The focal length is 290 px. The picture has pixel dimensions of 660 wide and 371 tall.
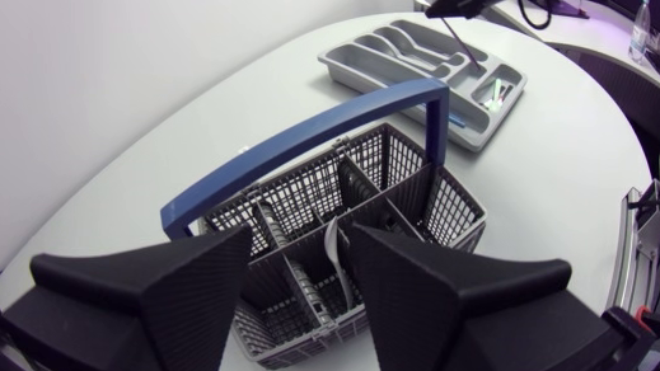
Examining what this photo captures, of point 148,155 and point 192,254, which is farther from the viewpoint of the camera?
point 148,155

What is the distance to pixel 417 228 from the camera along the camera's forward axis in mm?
316

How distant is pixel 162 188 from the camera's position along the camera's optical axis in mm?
442

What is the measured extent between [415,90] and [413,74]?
0.350 metres

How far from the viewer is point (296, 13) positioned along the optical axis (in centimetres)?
72.5

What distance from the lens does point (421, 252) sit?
0.071m

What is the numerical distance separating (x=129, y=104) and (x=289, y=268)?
544 millimetres

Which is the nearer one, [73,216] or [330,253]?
[330,253]

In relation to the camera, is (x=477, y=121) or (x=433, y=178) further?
(x=477, y=121)

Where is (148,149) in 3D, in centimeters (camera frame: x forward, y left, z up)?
(51.6, 38.1, 7.0)

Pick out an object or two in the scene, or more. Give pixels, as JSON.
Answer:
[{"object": "grey mesh cutlery basket", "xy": [416, 187]}]

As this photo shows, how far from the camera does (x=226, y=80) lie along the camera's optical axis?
2.102ft

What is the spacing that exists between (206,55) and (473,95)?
591 mm

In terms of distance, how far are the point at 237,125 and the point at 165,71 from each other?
0.773 feet

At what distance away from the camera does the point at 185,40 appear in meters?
0.531

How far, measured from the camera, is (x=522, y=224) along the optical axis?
32.2 cm

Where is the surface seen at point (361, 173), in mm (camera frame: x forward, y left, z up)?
(278, -31, 11)

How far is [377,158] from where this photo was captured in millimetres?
316
